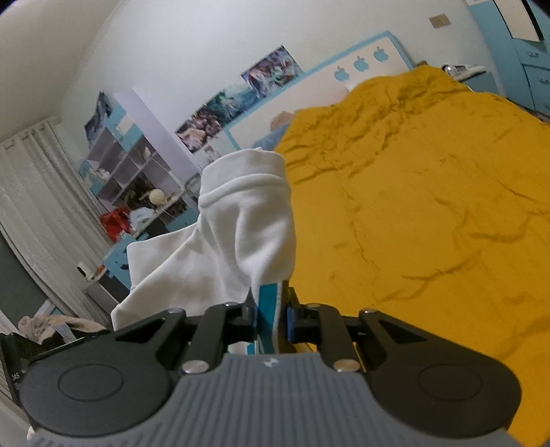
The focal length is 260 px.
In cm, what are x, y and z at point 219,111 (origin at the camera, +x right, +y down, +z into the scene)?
(-45.6, -104.5, 204.2)

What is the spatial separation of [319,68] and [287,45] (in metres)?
0.307

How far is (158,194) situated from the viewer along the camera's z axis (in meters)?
2.137

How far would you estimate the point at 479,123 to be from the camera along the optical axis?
0.563 meters

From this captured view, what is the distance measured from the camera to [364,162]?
34.80 inches

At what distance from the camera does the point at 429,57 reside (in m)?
1.322

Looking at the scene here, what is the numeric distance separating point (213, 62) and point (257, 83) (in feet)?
1.438

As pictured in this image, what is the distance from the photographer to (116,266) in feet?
6.321

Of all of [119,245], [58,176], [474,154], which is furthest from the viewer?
[58,176]

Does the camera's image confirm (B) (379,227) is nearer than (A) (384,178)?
Yes

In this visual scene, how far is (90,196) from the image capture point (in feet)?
8.598

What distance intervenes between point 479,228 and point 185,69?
237.4cm

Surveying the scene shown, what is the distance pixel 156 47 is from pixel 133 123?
2.539 ft

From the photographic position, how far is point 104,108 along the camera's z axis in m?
2.084

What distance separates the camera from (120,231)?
2.633 metres

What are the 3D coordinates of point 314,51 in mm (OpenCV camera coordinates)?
(319, -1352, 1568)

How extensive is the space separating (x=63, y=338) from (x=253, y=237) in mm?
2367

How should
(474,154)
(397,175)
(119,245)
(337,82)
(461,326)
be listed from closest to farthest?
(461,326)
(474,154)
(397,175)
(337,82)
(119,245)

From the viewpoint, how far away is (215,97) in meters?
1.970

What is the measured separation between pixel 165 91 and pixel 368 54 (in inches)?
70.68

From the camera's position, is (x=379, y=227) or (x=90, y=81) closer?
(x=379, y=227)

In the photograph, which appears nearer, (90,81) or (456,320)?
(456,320)

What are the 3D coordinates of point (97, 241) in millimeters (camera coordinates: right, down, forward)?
(-2110, 125, 2585)
